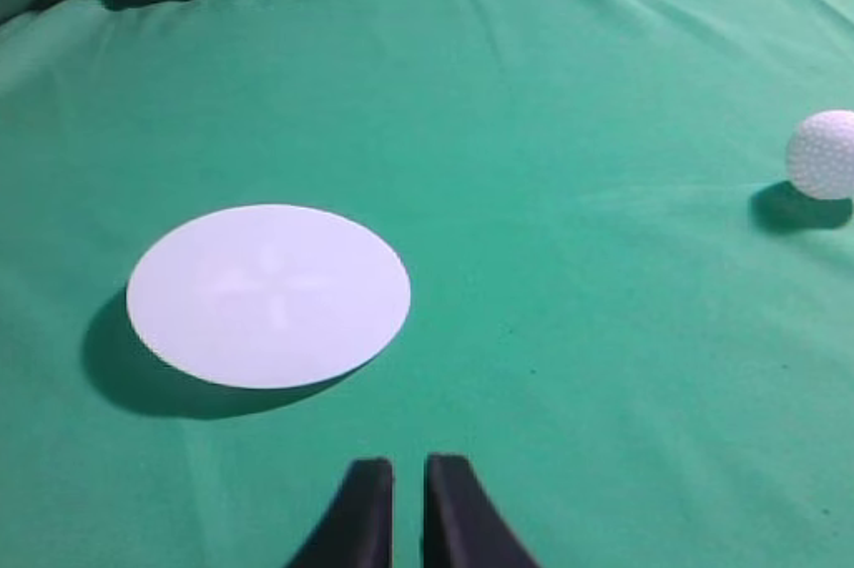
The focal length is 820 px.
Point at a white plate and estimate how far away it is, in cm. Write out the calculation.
Location: (268, 296)
Edges: (127, 296), (411, 296)
Size in the image = 411 - 127 = 284 px
Actual size ≈ 11.8 cm
Distance from the camera = focal length * actual size / size in the image = 820 * 11.8 / 284 = 34.1 cm
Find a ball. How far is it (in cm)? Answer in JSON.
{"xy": [833, 153], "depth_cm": 35.2}
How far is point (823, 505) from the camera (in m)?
0.254
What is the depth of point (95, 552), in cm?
26.3
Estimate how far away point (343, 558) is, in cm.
8.8
